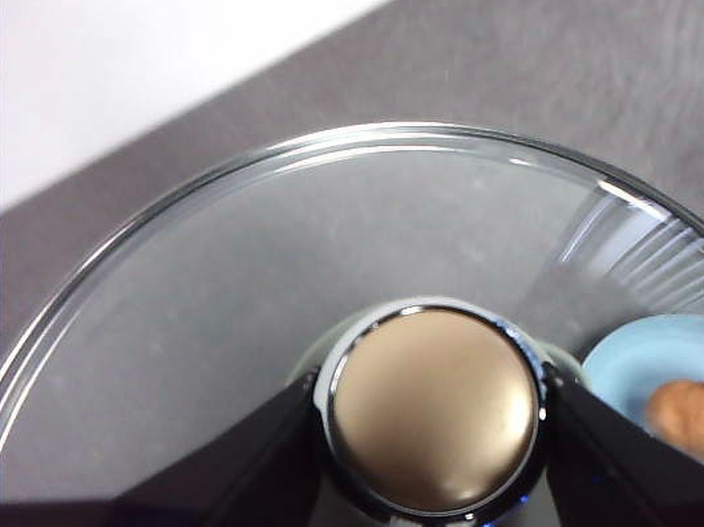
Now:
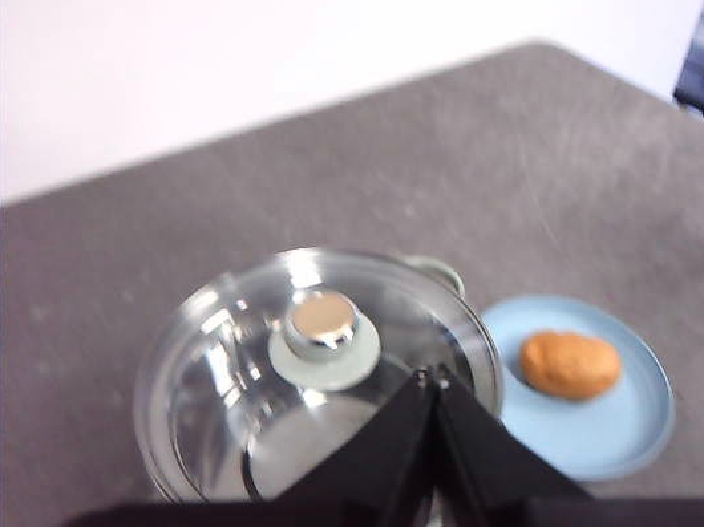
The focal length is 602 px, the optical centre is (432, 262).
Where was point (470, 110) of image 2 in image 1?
[540, 4]
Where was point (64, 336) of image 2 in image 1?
[92, 406]
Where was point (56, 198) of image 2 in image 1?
[49, 202]
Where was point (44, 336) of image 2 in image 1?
[70, 407]
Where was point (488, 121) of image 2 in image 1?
[565, 19]
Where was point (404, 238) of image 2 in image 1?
[477, 225]
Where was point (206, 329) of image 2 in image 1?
hidden
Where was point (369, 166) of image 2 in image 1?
[421, 114]
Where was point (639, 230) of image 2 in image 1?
out of view
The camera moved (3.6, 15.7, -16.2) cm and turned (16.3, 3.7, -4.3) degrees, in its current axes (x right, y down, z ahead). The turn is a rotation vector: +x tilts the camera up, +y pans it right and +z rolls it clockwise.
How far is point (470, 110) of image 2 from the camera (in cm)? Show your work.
Match in image 1: (540, 4)
Lens distortion: small
With the camera's turn undone = (540, 4) rotated by (-16.3, -3.7, 4.3) degrees = (505, 197)
Parallax in y = 197 - 110 = 87 px
Pixels from centre = 197 - 262 = -65 px
Depth = (focal length * move down - pixels from centre * move ahead) / parallax = (602 * 15.7 - (-65) * (-16.2)) / 87 = (9451.4 - 1053) / 87 = 8398.4 / 87 = 96.5 cm
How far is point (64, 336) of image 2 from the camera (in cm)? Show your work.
Match in image 1: (92, 406)
Lens distortion: small
With the camera's turn undone = (92, 406) rotated by (-16.3, -3.7, 4.3) degrees = (-24, 584)
Parallax in y = 584 - 336 = 248 px
Pixels from centre = 584 - 262 = 322 px
Depth = (focal length * move down - pixels from centre * move ahead) / parallax = (602 * 15.7 - 322 * (-16.2)) / 248 = (9451.4 - (-5216.4)) / 248 = 14667.8 / 248 = 59.1 cm
